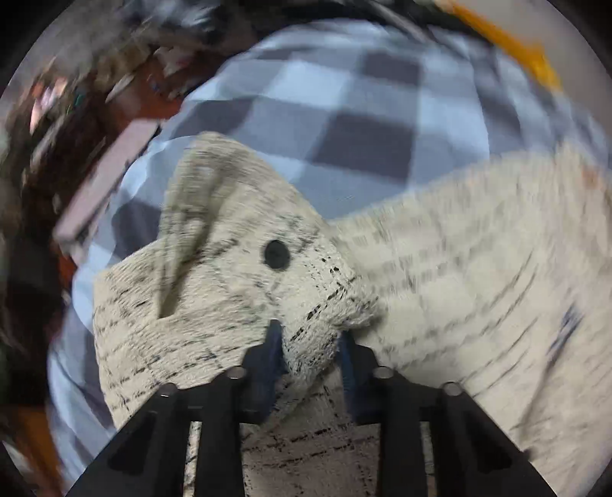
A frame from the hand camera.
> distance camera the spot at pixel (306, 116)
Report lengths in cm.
16.1 centimeters
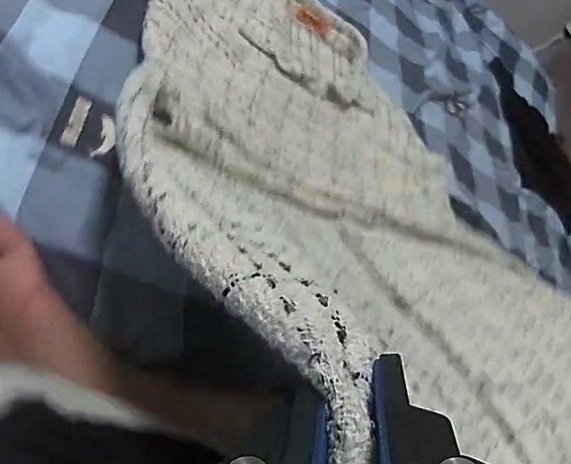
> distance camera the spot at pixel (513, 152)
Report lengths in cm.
104.3 centimeters
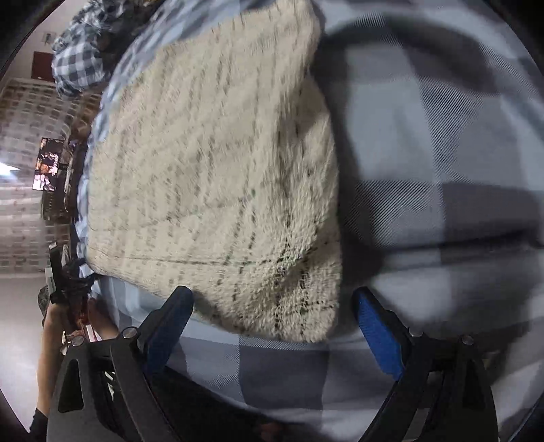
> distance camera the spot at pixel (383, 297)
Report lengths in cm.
10.7 centimeters
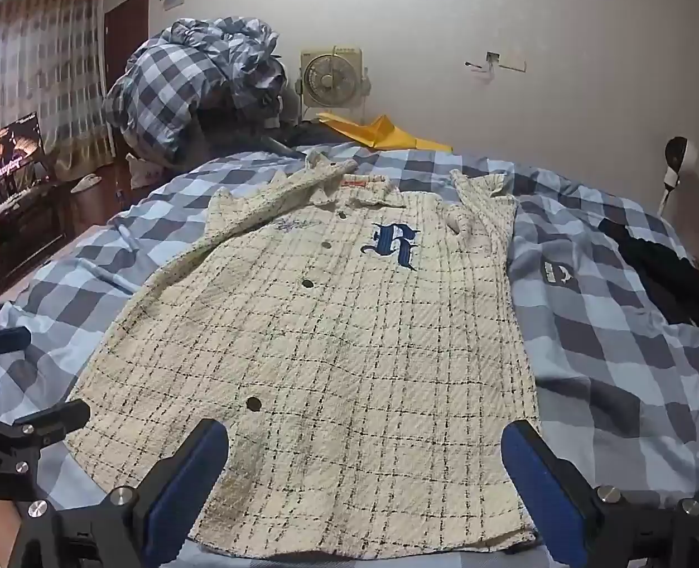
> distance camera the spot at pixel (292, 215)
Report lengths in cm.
61.5 centimeters
